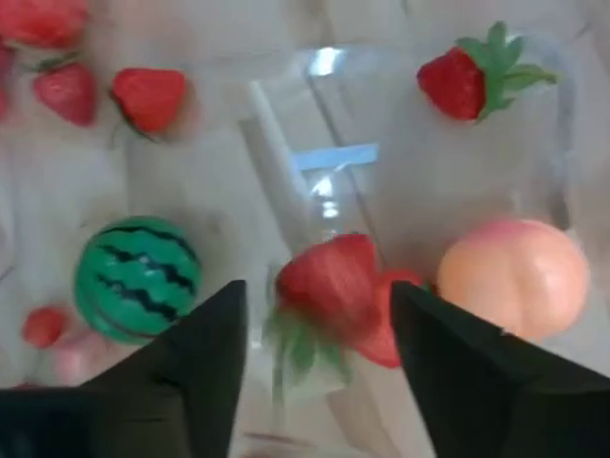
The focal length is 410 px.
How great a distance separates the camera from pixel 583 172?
19.1 centimetres

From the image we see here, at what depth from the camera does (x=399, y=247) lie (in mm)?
211

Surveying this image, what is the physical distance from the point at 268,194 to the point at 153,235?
0.07 metres

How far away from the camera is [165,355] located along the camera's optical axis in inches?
2.56

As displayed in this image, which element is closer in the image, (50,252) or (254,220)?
(254,220)

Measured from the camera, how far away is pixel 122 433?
0.04m

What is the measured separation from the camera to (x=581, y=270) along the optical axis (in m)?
0.16

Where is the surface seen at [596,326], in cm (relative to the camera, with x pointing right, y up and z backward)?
(13.7, -4.6, -19.7)

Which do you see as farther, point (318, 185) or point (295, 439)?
point (295, 439)

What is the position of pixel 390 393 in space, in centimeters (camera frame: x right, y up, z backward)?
(4.6, -8.8, -22.2)

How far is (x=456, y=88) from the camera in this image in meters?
0.17

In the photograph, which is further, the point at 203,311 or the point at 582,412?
the point at 203,311

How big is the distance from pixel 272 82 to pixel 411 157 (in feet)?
0.27

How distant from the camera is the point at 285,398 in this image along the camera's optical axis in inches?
9.28

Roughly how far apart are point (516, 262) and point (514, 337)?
9.1 centimetres

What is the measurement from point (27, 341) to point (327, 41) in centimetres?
24.9

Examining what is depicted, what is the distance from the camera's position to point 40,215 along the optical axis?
0.842 feet
